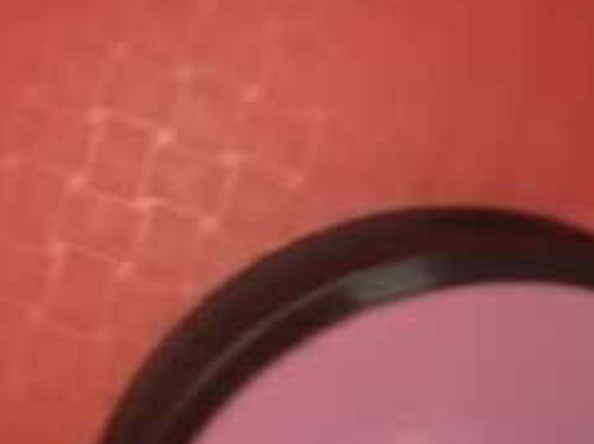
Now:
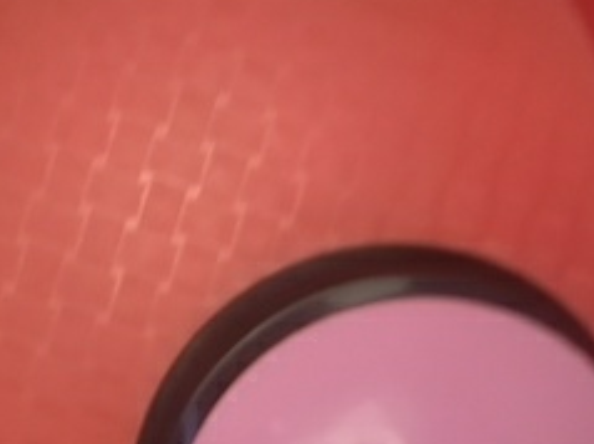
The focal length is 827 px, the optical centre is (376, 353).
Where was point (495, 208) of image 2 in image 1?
[583, 161]
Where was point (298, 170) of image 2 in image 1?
[312, 106]
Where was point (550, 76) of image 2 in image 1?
out of view
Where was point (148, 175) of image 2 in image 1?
[101, 112]
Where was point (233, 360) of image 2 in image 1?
[219, 375]
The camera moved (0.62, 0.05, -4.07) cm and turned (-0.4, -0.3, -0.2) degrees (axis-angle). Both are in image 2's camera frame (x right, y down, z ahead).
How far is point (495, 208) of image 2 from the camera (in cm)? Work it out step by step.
In image 1: (583, 161)
Lens distortion: small
Corrected for the turn = (583, 161) rotated by (0.4, 0.3, 0.2) degrees = (589, 155)
Disparity in x = 589 - 495 = 94 px
Pixels from centre = 589 - 376 = 213 px
Depth = (focal length * move right - pixels from centre * move ahead) / disparity = (827 * 0.62 - 213 * (-4.07)) / 94 = (512.74 - (-866.91)) / 94 = 1379.65 / 94 = 14.7 cm
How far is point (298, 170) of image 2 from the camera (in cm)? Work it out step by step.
In image 1: (312, 106)
Lens distortion: small
Corrected for the turn = (312, 106) rotated by (0.4, 0.3, 0.2) degrees = (317, 100)
Disparity in y = 100 - 170 = -70 px
Pixels from centre = 100 - 353 = -253 px
Depth = (focal length * move down - pixels from centre * move ahead) / disparity = (827 * 0.05 - (-253) * (-4.07)) / (-70) = (41.35 - 1029.71) / (-70) = -988.36 / (-70) = 14.1 cm
